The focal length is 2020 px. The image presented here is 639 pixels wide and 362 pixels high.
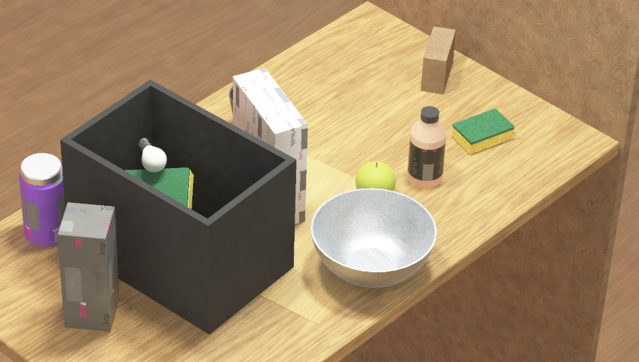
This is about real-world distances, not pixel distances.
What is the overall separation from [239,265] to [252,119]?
270mm

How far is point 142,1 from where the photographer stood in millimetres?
5308

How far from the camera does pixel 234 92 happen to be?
10.631 ft

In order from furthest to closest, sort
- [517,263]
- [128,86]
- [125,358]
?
1. [128,86]
2. [517,263]
3. [125,358]

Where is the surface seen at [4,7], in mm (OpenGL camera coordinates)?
(-823, 453, -5273)

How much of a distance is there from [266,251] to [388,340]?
116.6cm

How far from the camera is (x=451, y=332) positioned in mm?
4046

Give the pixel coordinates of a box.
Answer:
(89, 266)

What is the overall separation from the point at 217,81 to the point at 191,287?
81.18 inches

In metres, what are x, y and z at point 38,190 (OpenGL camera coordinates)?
(-0.434, -0.015, -3.126)

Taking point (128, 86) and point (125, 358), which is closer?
point (125, 358)

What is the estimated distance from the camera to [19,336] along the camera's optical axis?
3053 millimetres

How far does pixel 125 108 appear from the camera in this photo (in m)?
3.15

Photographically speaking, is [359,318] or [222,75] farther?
[222,75]

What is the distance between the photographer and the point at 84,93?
500.5 centimetres

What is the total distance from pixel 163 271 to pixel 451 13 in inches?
32.95

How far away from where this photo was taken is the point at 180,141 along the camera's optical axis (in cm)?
319.6

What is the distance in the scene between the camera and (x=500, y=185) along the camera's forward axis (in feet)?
11.00
